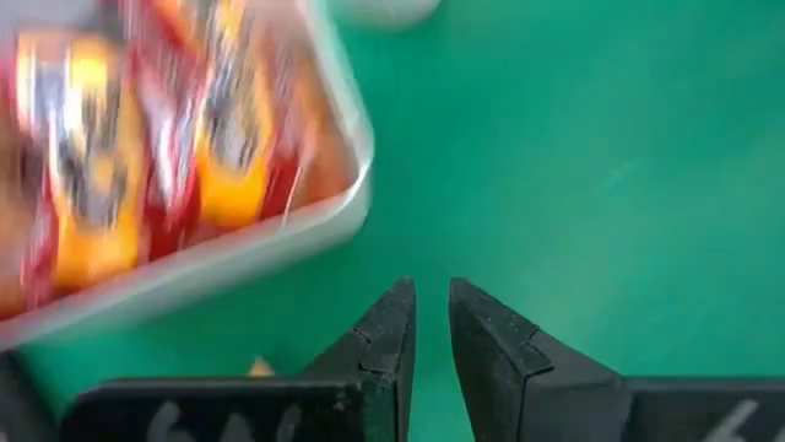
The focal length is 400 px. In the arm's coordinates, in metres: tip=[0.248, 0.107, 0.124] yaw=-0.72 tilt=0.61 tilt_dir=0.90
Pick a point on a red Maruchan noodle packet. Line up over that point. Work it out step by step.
Red Maruchan noodle packet: at (75, 103)
Where the gripper would land: (422, 315)
Error right in the picture ≈ -0.149 m
Error up in the picture ≈ 0.085 m
Picture right, in the arm's axes = (cos(yaw), sin(yaw)) = (cos(-0.72), sin(-0.72)) = (0.752, -0.659)
Picture up, in the arm's axes = (-sin(yaw), cos(yaw)) = (0.659, 0.752)
Move = error right × picture right + error up × picture up = -0.149 × (0.752, -0.659) + 0.085 × (0.659, 0.752) = (-0.056, 0.162) m
New position = tip + move = (0.248, 0.107) + (-0.056, 0.162) = (0.192, 0.269) m
Distance to move = √((-0.056)² + 0.162²) = 0.171 m
Lined up before moving (within 0.02 m)? 0.171 ≥ 0.02, so no
